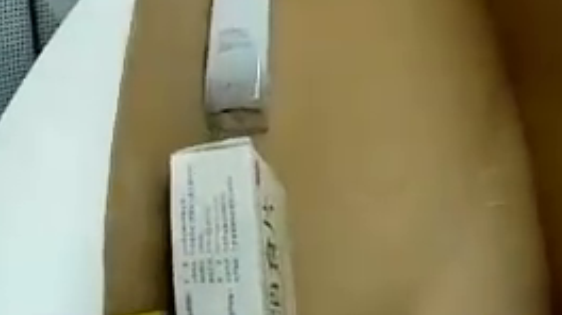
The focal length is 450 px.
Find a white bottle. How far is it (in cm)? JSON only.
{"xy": [241, 3], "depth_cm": 20.7}
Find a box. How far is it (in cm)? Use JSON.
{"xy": [531, 122], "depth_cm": 18.9}
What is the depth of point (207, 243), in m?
0.110
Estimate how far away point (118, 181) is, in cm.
11.5
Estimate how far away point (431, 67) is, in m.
0.215
